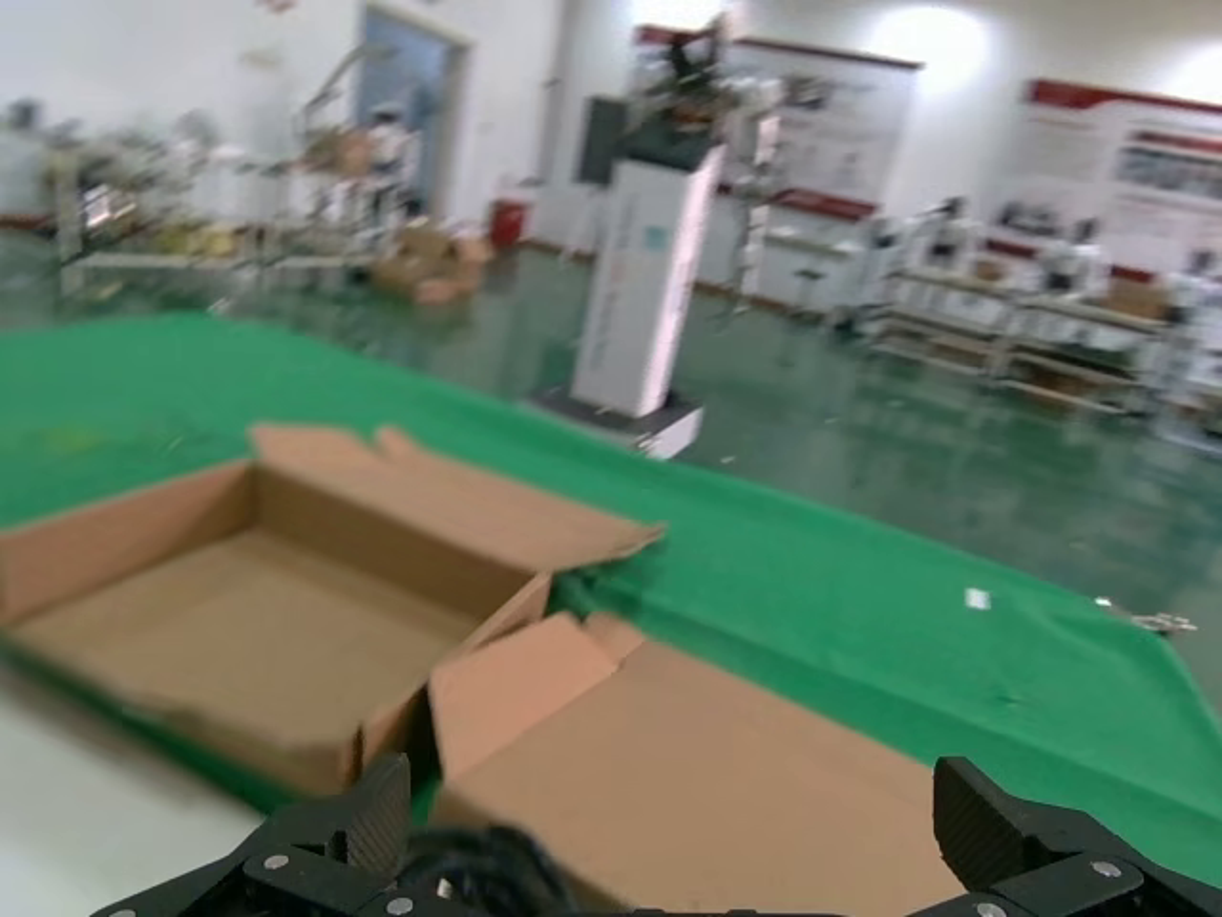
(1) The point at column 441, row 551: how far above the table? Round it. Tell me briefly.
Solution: Its height is 4 centimeters.
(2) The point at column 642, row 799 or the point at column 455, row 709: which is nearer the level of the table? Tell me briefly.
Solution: The point at column 642, row 799 is lower.
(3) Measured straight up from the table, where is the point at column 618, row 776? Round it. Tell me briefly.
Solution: It's 2 centimeters up.
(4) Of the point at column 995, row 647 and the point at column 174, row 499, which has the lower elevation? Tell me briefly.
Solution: The point at column 995, row 647 is lower.
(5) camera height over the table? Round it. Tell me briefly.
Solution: The camera is at 30 centimeters.
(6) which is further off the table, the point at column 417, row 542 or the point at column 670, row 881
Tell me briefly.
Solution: The point at column 417, row 542 is higher.
